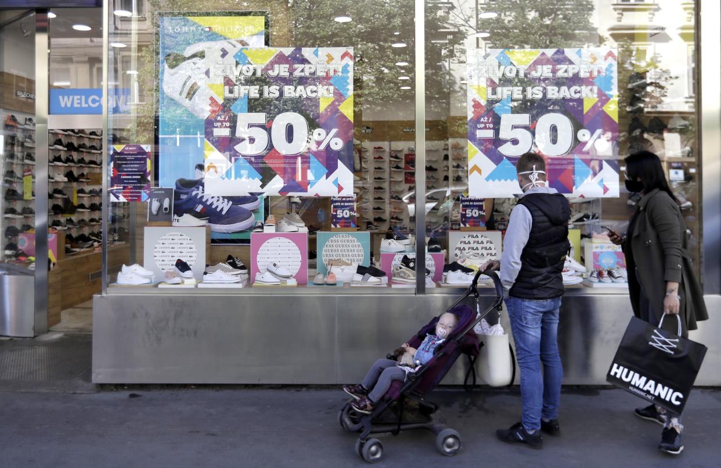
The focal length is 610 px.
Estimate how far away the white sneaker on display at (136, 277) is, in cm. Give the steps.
Endpoints: (116, 278), (152, 281)
Actual span ~ 32.8 cm
Span in the image = sqrt((152 - 116)**2 + (281 - 278)**2) = 36 px
Distance = focal length * actual span / span in the image = 610 * 32.8 / 36 = 555.8 cm
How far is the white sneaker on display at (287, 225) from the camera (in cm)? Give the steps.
Endpoints: (276, 227), (298, 227)
Actual span ~ 21.4 cm
Span in the image = 298 - 276 = 22 px
Distance = focal length * actual span / span in the image = 610 * 21.4 / 22 = 593.4 cm
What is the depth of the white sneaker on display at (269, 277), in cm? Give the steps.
Endpoints: (254, 277), (280, 281)
Actual span ~ 24.2 cm
Span in the image = sqrt((280 - 254)**2 + (281 - 277)**2) = 26 px
Distance = focal length * actual span / span in the image = 610 * 24.2 / 26 = 567.8 cm
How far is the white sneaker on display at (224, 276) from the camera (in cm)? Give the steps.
Endpoints: (202, 277), (240, 277)
Actual span ~ 34.8 cm
Span in the image = 240 - 202 = 38 px
Distance = focal length * actual span / span in the image = 610 * 34.8 / 38 = 558.6 cm
